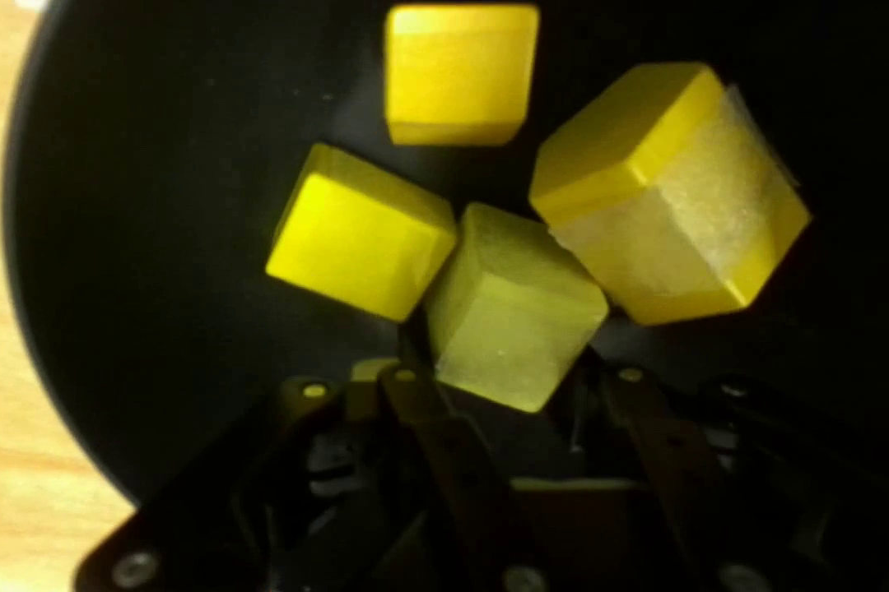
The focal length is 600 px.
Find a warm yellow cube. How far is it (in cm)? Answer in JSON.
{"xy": [459, 79], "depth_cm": 11.0}
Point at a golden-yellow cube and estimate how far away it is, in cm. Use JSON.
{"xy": [661, 196], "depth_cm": 10.4}
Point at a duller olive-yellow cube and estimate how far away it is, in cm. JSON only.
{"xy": [512, 312], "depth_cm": 12.5}
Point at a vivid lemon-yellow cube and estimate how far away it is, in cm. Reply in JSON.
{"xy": [360, 238], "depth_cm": 13.0}
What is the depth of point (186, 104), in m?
0.121
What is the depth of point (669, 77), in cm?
11.4
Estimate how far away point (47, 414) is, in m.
0.208
